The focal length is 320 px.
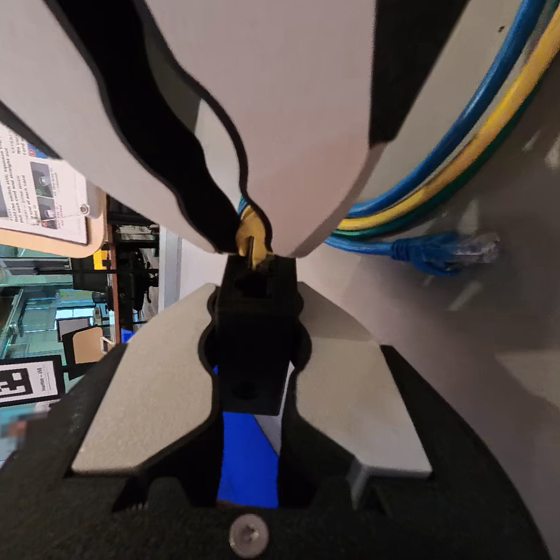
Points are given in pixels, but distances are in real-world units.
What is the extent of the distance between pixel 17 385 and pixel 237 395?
1.16 meters

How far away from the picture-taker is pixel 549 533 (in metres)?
0.11

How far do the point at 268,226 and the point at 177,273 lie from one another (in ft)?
1.63

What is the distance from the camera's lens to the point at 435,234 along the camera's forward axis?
5.52 inches

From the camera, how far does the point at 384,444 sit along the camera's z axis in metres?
0.07

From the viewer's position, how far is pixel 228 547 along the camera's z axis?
4.4 centimetres

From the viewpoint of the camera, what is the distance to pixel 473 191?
0.13 metres

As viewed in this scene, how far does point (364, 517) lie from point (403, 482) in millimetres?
14

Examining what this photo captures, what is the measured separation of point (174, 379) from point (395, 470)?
0.173ft

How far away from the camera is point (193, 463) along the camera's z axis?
0.07 meters

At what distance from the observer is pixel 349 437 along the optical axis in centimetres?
6.6

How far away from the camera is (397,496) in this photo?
0.183 feet

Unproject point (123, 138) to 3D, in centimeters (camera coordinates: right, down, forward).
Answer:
(-3.0, -2.6, 6.1)

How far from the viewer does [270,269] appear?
0.348 ft

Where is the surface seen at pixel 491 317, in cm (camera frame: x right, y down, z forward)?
(7.7, 1.5, 12.5)

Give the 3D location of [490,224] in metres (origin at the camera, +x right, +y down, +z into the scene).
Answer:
(0.075, -0.019, 0.126)

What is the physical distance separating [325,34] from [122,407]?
0.250 feet
